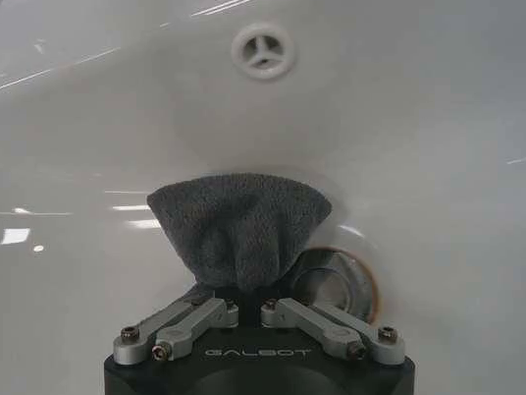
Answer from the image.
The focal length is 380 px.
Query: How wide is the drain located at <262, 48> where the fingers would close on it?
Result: 2.9 cm, roughly.
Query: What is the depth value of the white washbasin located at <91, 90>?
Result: Maybe 20.0 cm.
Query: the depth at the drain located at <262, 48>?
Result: 17.4 cm, roughly.
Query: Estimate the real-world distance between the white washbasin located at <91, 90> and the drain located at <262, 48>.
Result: Best guess: 9.2 cm.
